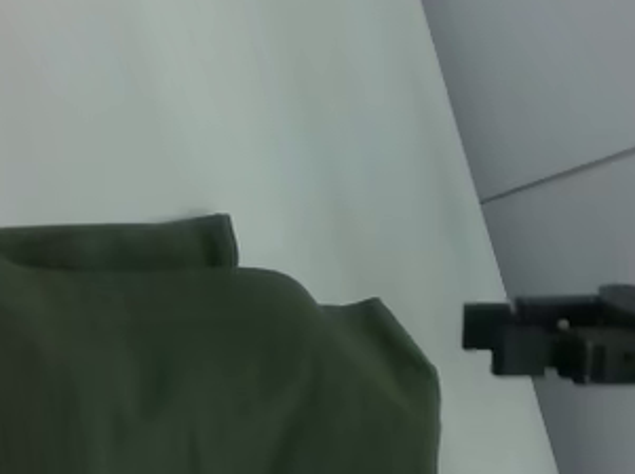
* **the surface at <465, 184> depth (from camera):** 85.9 cm
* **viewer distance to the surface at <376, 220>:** 68.0 cm
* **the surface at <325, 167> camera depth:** 63.7 cm
